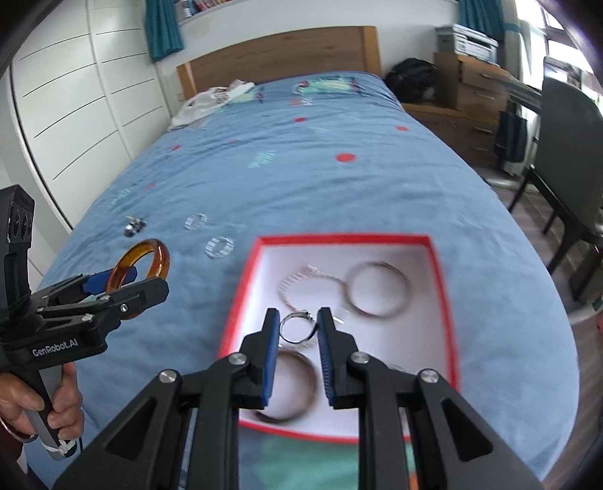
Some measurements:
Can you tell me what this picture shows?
Two black grippers are at work over a bed in a bedroom, where rings and bracelets lie on the bedspread and in a shallow tray.
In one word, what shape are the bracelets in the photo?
Round
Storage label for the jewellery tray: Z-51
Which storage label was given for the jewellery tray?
The jewellery tray's storage label is Z-51.
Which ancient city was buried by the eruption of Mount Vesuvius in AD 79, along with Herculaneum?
Pompeii was buried by that eruption along with Herculaneum.
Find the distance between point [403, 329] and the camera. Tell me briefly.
8.1 inches or so.
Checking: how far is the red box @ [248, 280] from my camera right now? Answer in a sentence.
That's 9.6 inches.
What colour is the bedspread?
Blue, with some coloured patterns
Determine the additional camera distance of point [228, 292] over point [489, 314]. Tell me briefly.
Just about 3.4 inches.
